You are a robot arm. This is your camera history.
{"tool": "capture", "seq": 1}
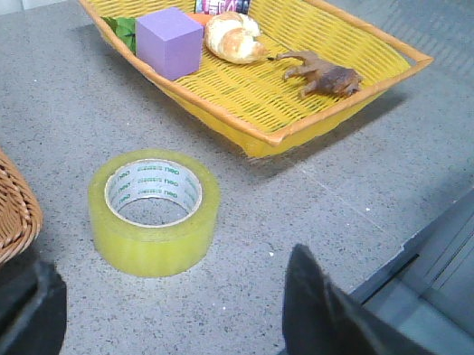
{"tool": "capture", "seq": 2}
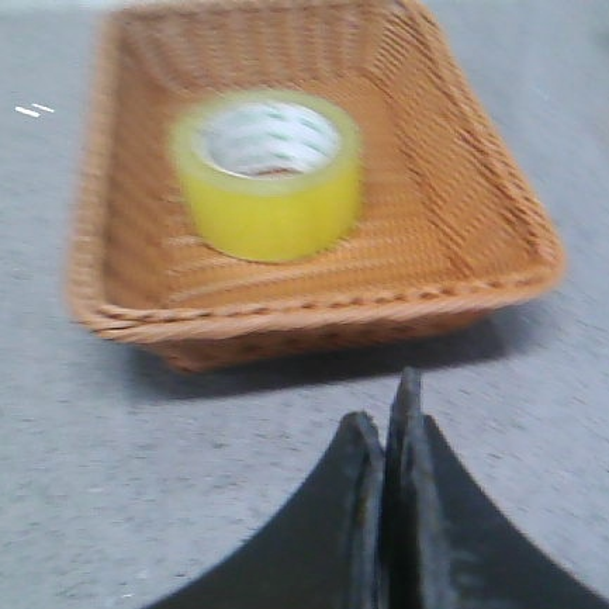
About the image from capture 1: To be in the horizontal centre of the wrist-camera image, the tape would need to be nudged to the right.
